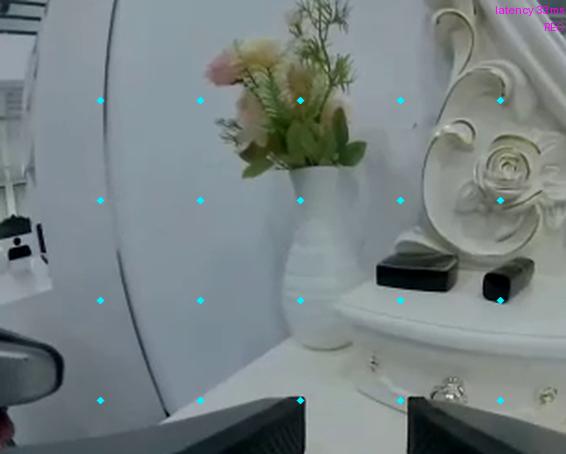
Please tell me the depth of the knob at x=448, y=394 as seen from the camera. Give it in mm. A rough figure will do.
142 mm.
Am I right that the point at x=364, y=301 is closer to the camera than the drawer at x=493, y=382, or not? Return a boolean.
False
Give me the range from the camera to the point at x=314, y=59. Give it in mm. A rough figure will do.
215 mm.
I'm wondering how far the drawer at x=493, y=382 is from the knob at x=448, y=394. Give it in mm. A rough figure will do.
31 mm.
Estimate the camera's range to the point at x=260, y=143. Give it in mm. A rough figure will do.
272 mm.
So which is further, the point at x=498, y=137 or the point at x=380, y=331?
The point at x=498, y=137.
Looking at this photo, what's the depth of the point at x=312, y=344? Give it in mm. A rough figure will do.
297 mm.
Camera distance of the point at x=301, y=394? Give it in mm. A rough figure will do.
226 mm.
